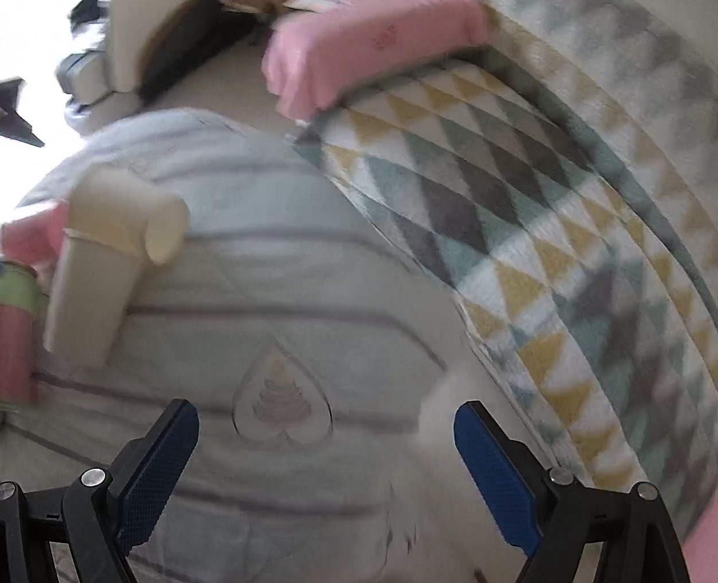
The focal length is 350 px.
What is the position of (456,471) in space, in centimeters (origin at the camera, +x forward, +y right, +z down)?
(82.4, 27.0, 47.1)

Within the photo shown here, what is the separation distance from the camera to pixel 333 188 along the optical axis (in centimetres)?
28.0

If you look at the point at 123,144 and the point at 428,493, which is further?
the point at 428,493

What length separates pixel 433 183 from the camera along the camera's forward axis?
0.68m

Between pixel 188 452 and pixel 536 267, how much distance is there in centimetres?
65.5

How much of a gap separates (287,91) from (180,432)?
2.615ft

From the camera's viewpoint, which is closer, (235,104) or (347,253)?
(347,253)

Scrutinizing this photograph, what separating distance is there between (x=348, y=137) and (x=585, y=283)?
58.4 cm

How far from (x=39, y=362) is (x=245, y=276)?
0.732 ft

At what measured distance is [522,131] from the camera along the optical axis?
0.74 m

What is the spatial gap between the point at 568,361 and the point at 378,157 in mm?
545

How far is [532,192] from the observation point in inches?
26.86

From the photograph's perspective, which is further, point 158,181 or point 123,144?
point 123,144

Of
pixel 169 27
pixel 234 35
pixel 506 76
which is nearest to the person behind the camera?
pixel 506 76

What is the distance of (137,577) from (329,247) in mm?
296

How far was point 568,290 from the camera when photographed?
58.6 cm

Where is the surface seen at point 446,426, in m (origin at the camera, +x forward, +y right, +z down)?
(0.867, 0.237, 0.352)

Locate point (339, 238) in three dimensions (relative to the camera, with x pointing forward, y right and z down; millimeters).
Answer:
(251, -14, -38)

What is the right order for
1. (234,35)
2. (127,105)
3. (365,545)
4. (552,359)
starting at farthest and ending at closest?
(234,35) > (127,105) > (552,359) > (365,545)

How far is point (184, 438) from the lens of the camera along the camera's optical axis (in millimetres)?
96

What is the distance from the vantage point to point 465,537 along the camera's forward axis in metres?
0.76

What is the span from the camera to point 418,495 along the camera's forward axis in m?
0.80

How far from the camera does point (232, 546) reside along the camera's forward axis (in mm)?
173
